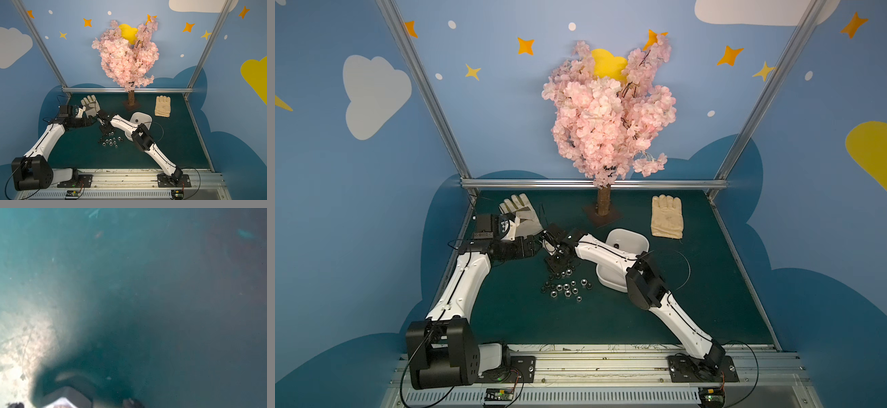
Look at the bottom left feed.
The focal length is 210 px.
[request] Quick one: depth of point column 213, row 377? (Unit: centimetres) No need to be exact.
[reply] 10 centimetres
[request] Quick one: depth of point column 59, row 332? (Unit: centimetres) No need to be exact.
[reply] 9 centimetres
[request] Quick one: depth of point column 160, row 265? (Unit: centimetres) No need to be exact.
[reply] 10 centimetres
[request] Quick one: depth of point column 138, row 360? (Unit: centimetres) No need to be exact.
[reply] 10 centimetres
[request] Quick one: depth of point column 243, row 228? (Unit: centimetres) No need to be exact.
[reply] 10 centimetres
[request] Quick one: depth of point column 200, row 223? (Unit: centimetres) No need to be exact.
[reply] 10 centimetres
